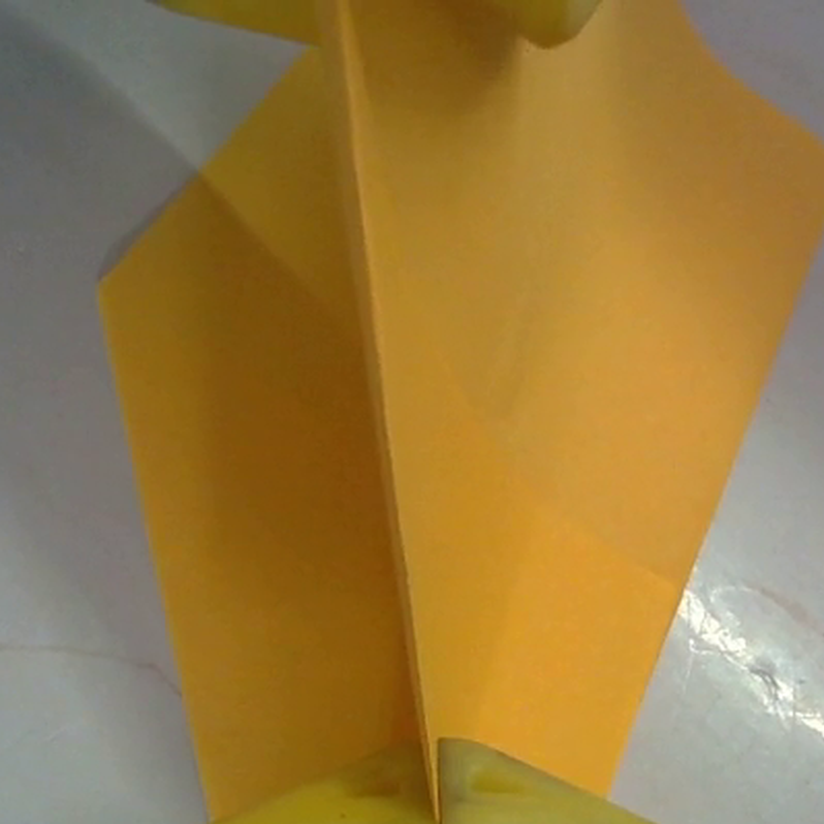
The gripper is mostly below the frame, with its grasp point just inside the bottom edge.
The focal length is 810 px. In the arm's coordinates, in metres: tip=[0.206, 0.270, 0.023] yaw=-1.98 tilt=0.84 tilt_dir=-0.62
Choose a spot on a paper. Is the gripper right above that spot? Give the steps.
Paper: pixel (533, 310)
Going straight down, the gripper lands at: (414, 786)
Error right in the image: about 0.018 m
Error up in the image: about 0.072 m
Image right, in the arm's axes = (cos(yaw), sin(yaw)) = (cos(-1.98), sin(-1.98)) = (-0.398, -0.917)
Image up, in the arm's axes = (-sin(yaw), cos(yaw)) = (0.917, -0.398)
Move = error right * image right + error up * image up = 0.018 * (-0.398, -0.917) + 0.072 * (0.917, -0.398) = (0.059, -0.045) m
Goal = tip + move = (0.206, 0.270) + (0.059, -0.045) = (0.265, 0.225) m
Distance to move = sqrt(0.059^2 + (-0.045)^2) = 0.074 m
Lined up (within 0.02 m)? 0.074 >= 0.02, so no
